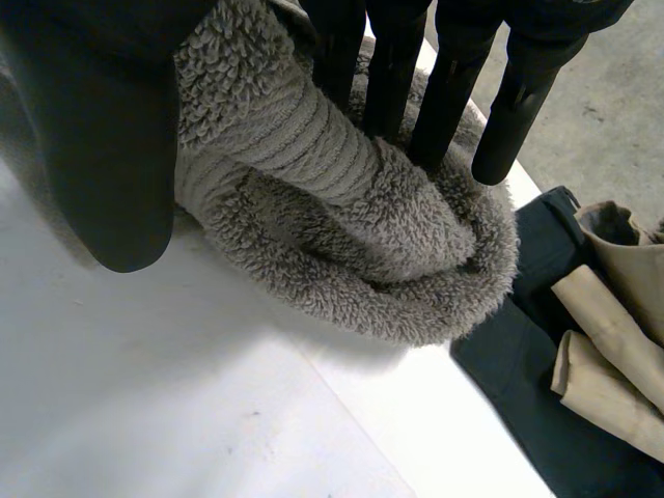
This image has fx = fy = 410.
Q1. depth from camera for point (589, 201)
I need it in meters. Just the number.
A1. 0.581

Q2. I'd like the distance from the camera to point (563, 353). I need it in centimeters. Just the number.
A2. 22.4

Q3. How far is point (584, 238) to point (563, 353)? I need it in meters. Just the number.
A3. 0.074

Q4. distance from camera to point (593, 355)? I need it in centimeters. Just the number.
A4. 22.0

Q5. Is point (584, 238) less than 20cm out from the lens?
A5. No.

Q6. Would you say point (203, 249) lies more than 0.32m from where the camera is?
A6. No.

